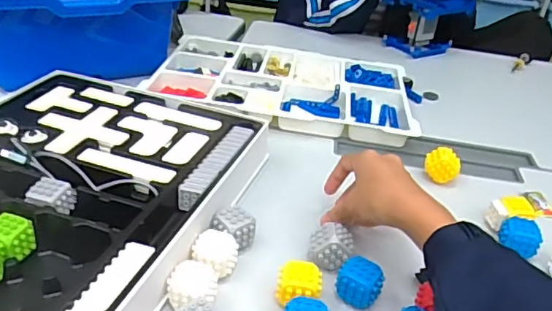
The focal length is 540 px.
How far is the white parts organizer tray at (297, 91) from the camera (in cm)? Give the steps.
Edge pixels: (138, 86), (420, 130)
Real span ≈ 43.5 cm
Span in the image = √((420 - 138)² + (130 - 86)²) = 285 px
Depth = focal length · real span / span in the image = 540 · 43.5 / 285 = 82.4 cm
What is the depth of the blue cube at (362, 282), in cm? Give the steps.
Edge pixels: (370, 260), (346, 304)
Real span ≈ 4.4 cm
Span in the image = √((370 - 346)² + (304 - 260)²) = 50 px
Depth = focal length · real span / span in the image = 540 · 4.4 / 50 = 47.5 cm
